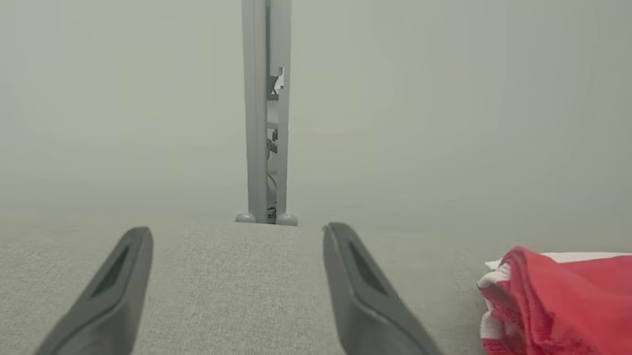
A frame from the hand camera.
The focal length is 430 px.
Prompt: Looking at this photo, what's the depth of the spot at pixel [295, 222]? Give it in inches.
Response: About 30.4 in.

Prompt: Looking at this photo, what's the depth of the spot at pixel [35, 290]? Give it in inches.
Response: About 12.7 in.

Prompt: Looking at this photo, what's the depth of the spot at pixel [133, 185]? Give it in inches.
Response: About 29.5 in.

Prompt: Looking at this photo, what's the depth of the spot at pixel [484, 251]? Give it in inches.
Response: About 17.3 in.

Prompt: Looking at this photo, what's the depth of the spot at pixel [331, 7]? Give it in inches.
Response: About 26.1 in.

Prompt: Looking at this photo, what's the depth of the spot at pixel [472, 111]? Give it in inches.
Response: About 27.8 in.

